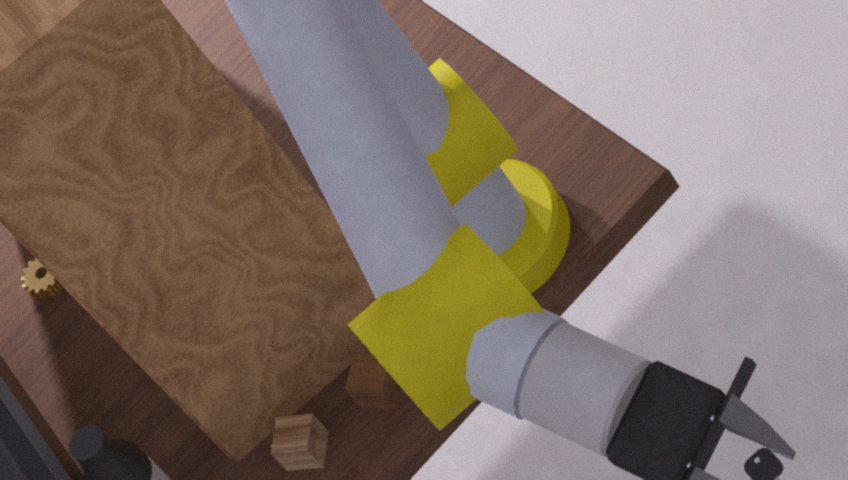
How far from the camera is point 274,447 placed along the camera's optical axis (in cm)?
263.1

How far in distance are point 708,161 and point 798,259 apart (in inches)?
6.62

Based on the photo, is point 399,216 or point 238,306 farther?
point 238,306

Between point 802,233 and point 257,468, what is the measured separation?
88.2 centimetres

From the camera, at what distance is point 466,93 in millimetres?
2526

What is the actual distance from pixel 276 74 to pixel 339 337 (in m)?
0.459

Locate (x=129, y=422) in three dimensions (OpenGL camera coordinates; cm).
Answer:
(-24.5, -15.2, -274.4)

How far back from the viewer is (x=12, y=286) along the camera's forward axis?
287.1cm

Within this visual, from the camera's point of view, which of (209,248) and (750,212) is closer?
(209,248)

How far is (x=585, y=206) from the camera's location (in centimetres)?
267.2

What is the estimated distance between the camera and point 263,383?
8.658ft

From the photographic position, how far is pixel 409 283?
2.175m

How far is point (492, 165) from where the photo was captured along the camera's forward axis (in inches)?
100.48

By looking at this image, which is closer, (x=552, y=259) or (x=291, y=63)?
(x=291, y=63)

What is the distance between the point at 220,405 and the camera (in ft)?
8.616

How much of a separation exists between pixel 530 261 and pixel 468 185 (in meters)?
0.107

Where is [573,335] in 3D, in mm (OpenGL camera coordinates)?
(97, -62, -2150)
